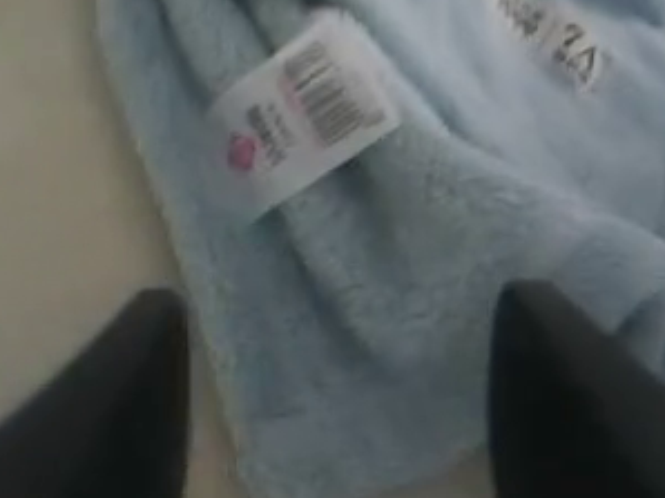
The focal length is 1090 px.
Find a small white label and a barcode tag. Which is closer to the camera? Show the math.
Small white label: pixel (556, 32), depth: about 33.5 cm
Barcode tag: pixel (313, 106), depth: about 26.3 cm
Depths: 26.3 < 33.5
Closer to the camera: barcode tag
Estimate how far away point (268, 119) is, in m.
0.259
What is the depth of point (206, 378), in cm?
21.9
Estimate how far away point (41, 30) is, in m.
0.246
